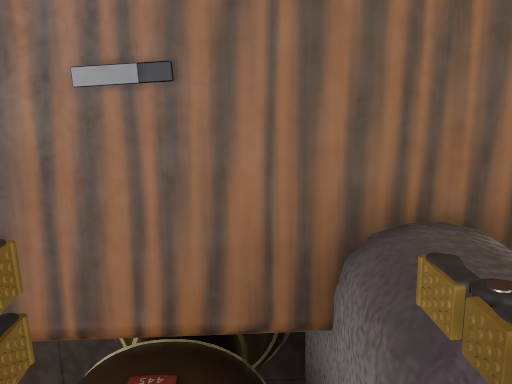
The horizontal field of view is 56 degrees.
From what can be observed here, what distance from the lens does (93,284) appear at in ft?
1.905

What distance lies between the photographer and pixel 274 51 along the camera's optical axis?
0.528 meters

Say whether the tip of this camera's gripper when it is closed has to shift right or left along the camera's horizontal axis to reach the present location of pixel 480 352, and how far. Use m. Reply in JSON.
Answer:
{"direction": "right", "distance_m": 0.070}

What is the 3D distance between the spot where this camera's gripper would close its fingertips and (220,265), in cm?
42.0

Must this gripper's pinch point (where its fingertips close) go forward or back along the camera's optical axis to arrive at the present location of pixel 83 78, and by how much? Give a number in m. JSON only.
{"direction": "forward", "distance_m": 0.353}

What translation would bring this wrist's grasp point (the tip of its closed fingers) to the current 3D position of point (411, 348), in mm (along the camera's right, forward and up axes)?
(134, 218, -91)

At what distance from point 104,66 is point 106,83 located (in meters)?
0.018

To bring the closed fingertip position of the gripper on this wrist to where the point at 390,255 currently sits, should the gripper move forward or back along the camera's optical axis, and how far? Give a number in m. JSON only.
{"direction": "forward", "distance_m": 0.343}

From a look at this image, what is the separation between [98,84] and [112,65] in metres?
0.026

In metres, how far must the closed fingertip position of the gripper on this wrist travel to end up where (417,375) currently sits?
0.265

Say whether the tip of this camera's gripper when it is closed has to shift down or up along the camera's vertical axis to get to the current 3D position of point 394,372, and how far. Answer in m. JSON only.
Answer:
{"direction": "down", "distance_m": 0.114}

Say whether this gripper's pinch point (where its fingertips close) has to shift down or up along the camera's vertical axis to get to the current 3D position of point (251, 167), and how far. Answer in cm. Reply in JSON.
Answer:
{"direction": "up", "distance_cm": 6.1}

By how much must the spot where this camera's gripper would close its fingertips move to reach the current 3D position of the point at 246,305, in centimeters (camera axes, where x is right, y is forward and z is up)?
(-0.1, 42.8, -10.6)

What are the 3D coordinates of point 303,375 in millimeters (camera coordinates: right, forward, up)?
(149, 1520, -577)

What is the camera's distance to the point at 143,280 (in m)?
0.582

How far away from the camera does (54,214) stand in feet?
1.837

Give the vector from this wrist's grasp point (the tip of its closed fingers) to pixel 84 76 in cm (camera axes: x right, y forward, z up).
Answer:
(-17.3, 35.2, 15.7)

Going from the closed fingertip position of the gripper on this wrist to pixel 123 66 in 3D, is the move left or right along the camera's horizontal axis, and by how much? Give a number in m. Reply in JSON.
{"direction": "left", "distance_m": 0.131}

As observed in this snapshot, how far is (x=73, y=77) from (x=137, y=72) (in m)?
0.069

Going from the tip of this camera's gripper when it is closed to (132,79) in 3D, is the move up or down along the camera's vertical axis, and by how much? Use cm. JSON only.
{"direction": "up", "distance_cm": 15.4}
